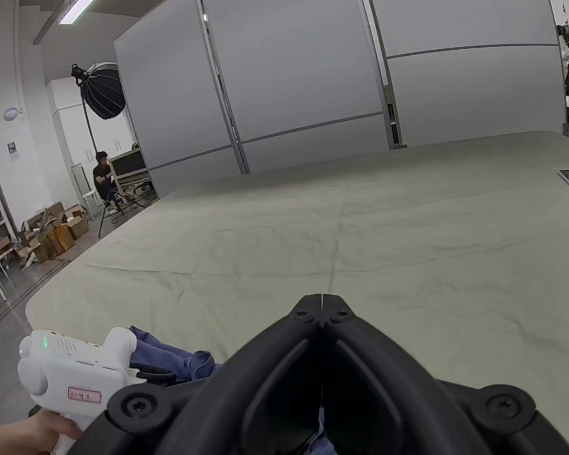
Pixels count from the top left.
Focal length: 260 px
Is the surface at (231, 260) more remote from the camera than the surface at (246, 331)? Answer yes or no.
Yes.
Is the surface at (424, 1) more remote from the camera than the surface at (322, 285)? Answer yes or no.
Yes.
Is the surface at (266, 253) more remote from the camera than the surface at (289, 22)? Answer yes or no.
No.
How far away does the surface at (452, 108) sit from the point where this was shot? (in inches)
I'd estimate 46.1 inches.
